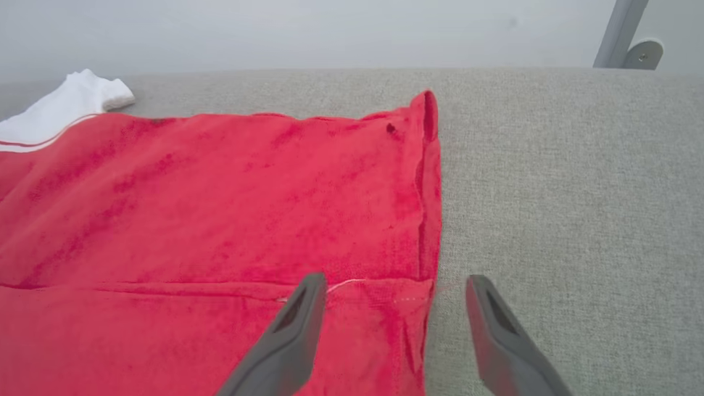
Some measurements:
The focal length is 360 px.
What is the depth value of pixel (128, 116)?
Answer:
Pixel (128, 116) sits about 30.2 centimetres away.
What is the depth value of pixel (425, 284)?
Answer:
Pixel (425, 284) sits about 17.3 centimetres away.
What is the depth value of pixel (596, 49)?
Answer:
Pixel (596, 49) sits about 39.7 centimetres away.
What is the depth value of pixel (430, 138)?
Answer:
Pixel (430, 138) sits about 23.6 centimetres away.
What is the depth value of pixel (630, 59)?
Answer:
Pixel (630, 59) sits about 39.9 centimetres away.
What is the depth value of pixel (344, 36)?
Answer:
Pixel (344, 36) sits about 45.4 centimetres away.
